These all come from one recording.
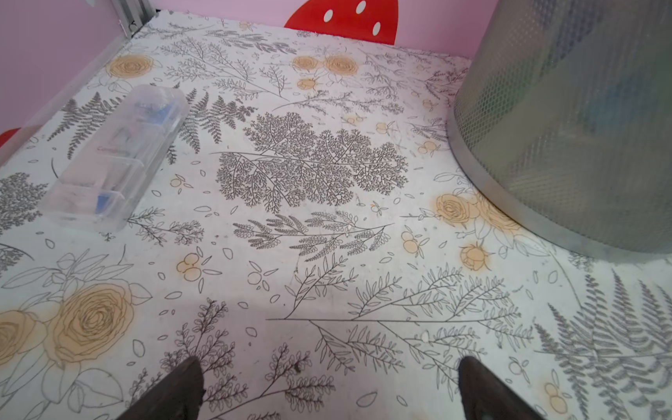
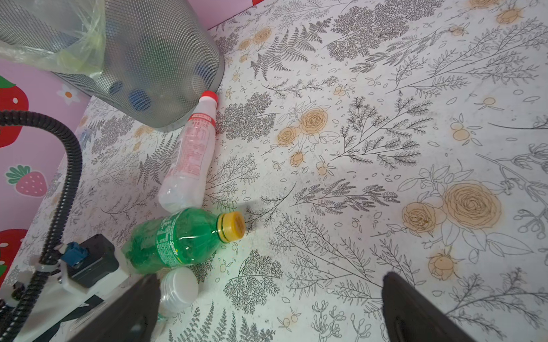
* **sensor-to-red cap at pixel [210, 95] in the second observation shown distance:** 0.41 meters
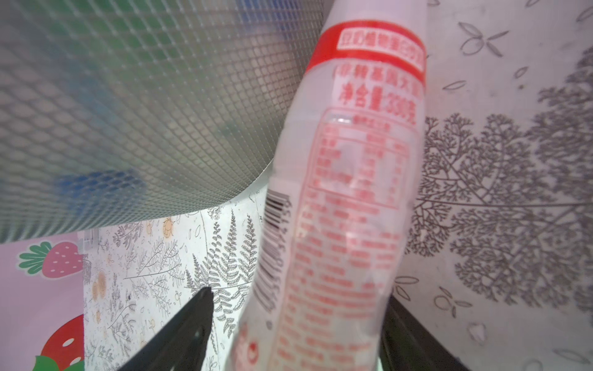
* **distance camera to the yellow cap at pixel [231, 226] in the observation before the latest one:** 0.26 meters
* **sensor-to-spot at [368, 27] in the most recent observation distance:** 0.07 meters
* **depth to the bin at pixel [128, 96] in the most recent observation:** 0.06 meters
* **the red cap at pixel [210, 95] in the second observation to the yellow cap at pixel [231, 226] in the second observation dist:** 0.25 meters
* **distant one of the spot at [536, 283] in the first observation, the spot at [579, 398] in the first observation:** the spot at [536, 283] in the first observation
